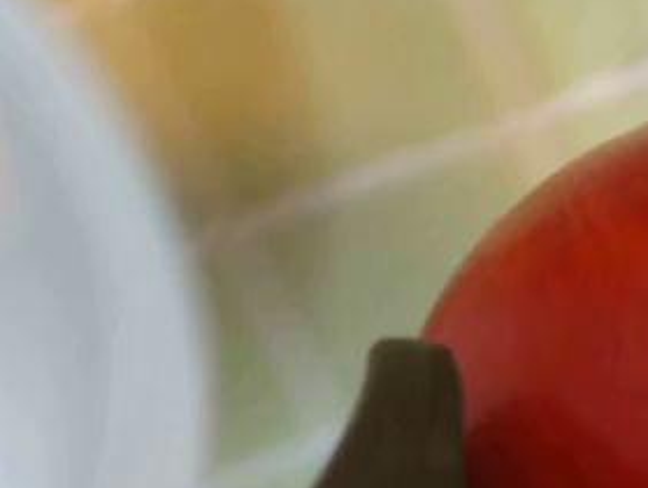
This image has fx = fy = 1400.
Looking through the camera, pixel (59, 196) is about 0.204 m away.
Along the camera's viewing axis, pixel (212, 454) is 0.221 m out.
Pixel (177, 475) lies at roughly 0.213 m from the camera.
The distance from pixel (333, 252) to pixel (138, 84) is 0.038 m.
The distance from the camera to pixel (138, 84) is 0.200 m.
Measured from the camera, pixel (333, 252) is 0.208 m away.
